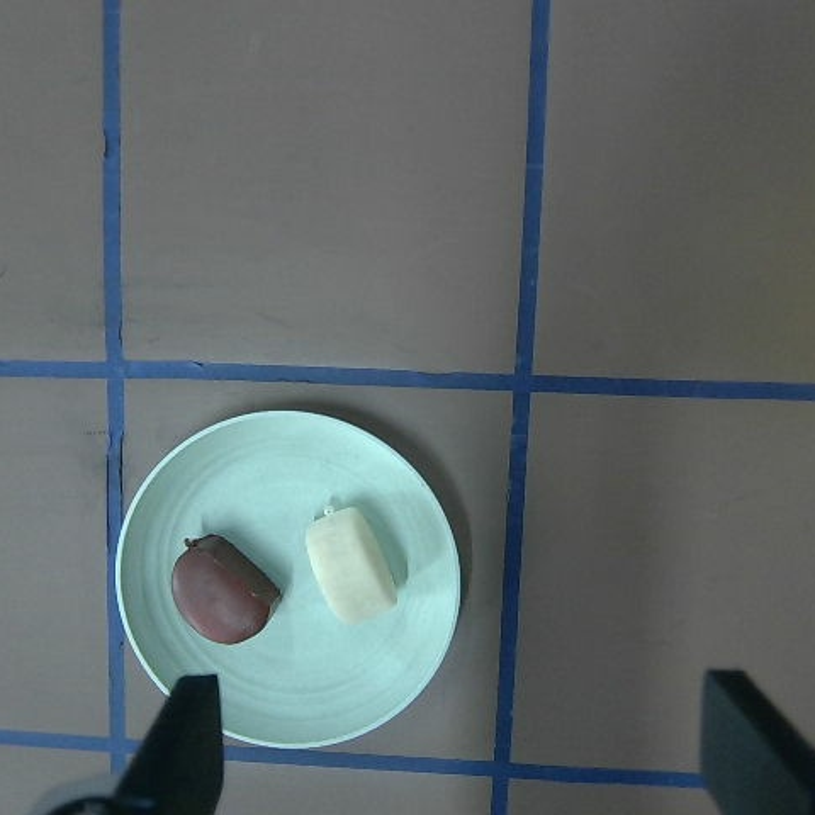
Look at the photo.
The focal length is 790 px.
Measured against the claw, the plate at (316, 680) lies left.
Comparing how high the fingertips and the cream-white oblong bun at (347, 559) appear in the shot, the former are lower.
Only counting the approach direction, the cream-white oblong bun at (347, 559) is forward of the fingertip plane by 270 mm.
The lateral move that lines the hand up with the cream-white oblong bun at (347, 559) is 39 mm to the left.
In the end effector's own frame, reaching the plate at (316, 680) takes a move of 61 mm to the left, 142 mm down and 310 mm forward.
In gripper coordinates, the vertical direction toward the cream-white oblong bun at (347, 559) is down.
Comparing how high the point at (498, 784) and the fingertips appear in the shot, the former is lower.
